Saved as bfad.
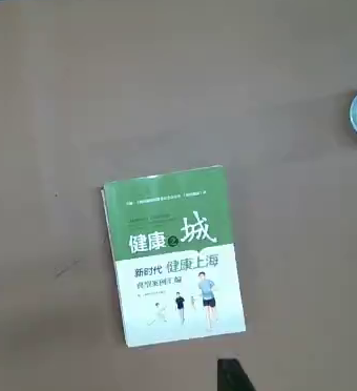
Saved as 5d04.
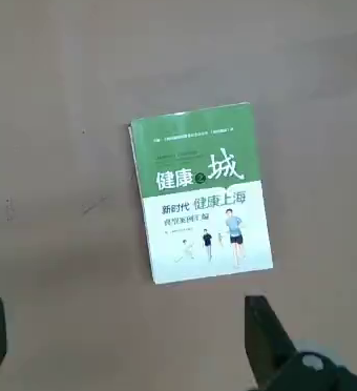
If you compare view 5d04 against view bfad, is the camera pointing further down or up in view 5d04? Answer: Down
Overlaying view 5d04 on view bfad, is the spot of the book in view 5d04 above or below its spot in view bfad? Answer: Above
